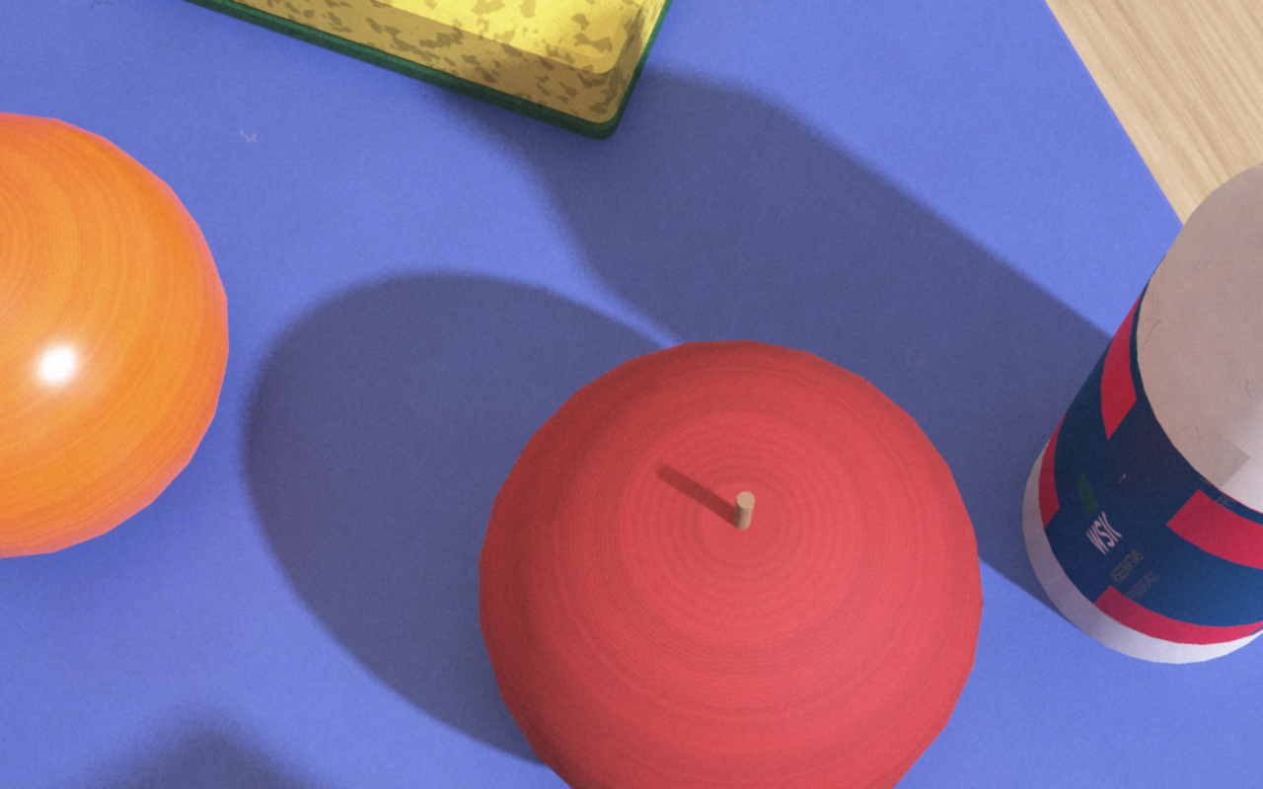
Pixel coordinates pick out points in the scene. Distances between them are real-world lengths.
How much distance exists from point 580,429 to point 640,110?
4.47 inches

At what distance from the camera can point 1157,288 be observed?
0.853 feet

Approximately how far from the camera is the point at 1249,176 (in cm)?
25.7

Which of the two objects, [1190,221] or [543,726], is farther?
[543,726]

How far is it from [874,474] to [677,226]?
0.107m

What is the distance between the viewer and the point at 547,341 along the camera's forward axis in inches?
14.14

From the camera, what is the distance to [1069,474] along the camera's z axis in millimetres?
309

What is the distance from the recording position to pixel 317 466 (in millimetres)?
350

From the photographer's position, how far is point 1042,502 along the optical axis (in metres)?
0.329

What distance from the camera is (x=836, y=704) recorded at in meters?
0.267

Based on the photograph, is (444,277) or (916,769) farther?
(444,277)

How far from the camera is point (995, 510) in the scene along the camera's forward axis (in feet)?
1.138

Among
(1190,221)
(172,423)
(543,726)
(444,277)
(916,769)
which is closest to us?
(1190,221)

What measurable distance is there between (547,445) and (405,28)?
0.371ft

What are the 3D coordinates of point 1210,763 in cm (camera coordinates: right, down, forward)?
(10.3, 6.6, 33.0)

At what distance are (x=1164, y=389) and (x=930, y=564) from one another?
4.3cm

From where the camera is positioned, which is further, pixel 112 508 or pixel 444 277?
pixel 444 277

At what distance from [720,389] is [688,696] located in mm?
47

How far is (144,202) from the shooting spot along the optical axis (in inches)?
12.08

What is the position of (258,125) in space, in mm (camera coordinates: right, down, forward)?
(-76, -55, 376)

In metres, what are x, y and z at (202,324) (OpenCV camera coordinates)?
(-0.072, -0.012, 0.311)

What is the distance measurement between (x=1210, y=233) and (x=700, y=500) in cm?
8.0

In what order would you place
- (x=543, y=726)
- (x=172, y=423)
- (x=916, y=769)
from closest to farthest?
(x=543, y=726)
(x=172, y=423)
(x=916, y=769)
